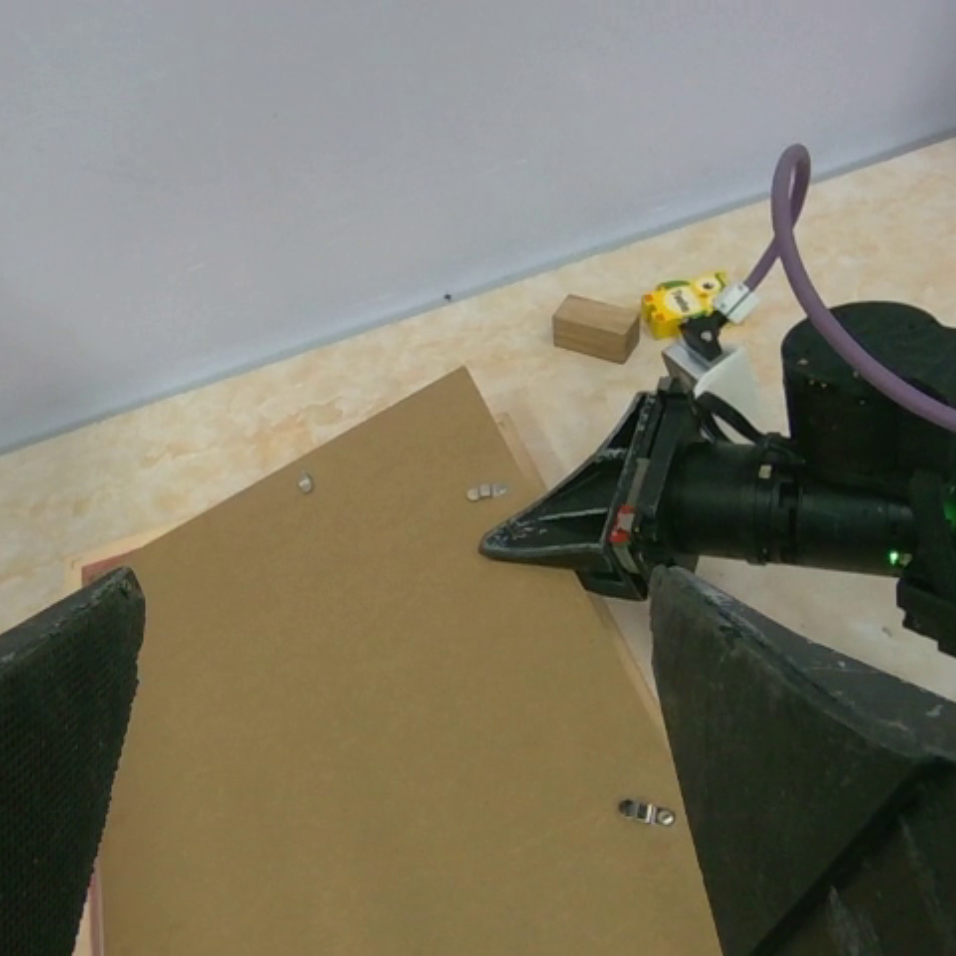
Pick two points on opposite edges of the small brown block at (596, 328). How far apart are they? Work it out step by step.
Real span ~ 6.3 cm
Edges: (555, 319), (636, 338)
Span in pixels = sqrt((636 - 555)**2 + (338 - 319)**2) = 83 px
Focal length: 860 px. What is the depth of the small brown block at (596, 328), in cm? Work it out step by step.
Distance = focal length * real span / span in pixels = 860 * 6.3 / 83 = 65.3 cm
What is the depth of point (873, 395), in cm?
32.2
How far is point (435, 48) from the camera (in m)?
0.607
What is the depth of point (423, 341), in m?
0.719
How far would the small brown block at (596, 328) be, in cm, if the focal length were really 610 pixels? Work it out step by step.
Distance = focal length * real span / span in pixels = 610 * 6.3 / 83 = 46.3 cm
